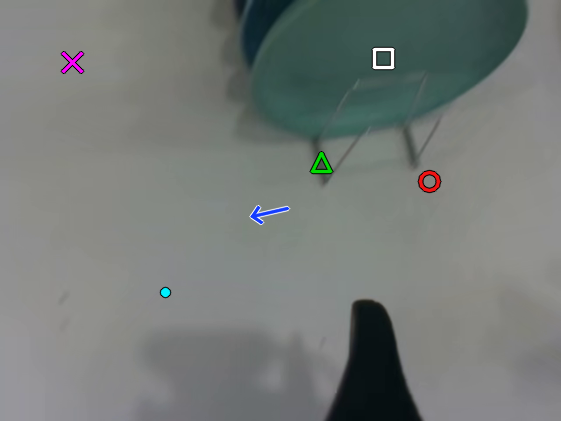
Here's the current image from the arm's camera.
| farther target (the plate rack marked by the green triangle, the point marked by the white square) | The plate rack marked by the green triangle |
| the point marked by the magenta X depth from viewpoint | 501 mm |
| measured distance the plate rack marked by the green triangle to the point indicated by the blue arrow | 81 mm |
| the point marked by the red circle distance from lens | 492 mm |
